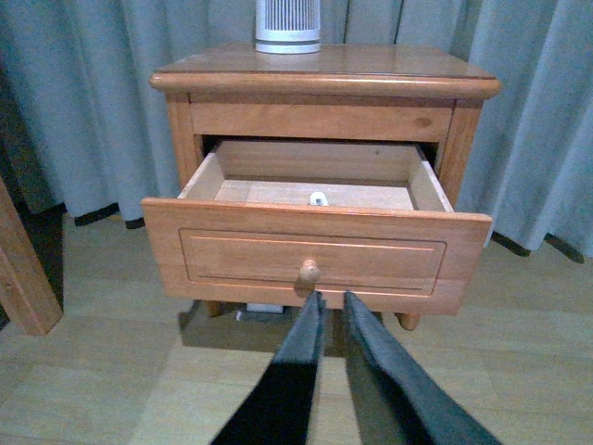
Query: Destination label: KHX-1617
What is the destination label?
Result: KHX-1617
Query: Roughly how much farther back than the spot at (x=279, y=274) is the spot at (x=260, y=354)?
Result: Seen from the camera, the spot at (x=260, y=354) lies further off than the spot at (x=279, y=274) by about 271 mm.
Query: What is the distance between the wooden post at pixel (x=23, y=269) and the spot at (x=371, y=359), measured point to point?
Result: From the wooden post at pixel (x=23, y=269) to the spot at (x=371, y=359) it is 798 mm.
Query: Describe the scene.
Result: A wooden cabinet with a round-knobbed drawer stands on a pale wood-look floor in front of light blue curtains. A white cylindrical object with a dark grille-like band sits on top, and a small white item lies inside the drawer. Blurry dark gripper parts reach in from the bottom of the view.
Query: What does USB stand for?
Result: Universal Serial Bus
Query: Is the wooden post at pixel (x=23, y=269) farther from the camera than the spot at (x=570, y=259), or is it the other way around?
Result: When the wooden post at pixel (x=23, y=269) and the spot at (x=570, y=259) are compared by camera distance, the farther is the spot at (x=570, y=259).
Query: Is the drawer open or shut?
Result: The drawer is pulled open.
Query: Estimate depth: the spot at (x=371, y=359).
Result: The spot at (x=371, y=359) has a depth from the camera of 73 mm.
